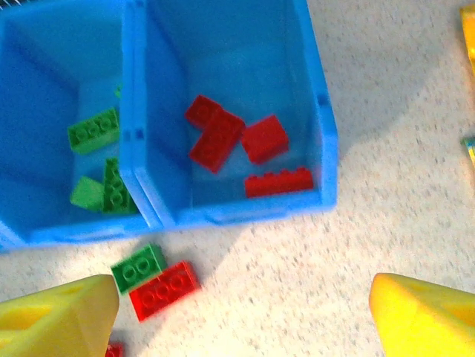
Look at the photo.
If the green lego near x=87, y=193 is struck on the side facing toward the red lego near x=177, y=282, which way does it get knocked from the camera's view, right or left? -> Left.
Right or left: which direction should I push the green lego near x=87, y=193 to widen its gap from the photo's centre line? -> Left.
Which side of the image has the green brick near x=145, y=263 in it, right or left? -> Left.
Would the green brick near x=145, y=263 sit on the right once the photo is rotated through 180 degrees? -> Yes.
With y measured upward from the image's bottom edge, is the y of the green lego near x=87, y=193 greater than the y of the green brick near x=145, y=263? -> Yes.
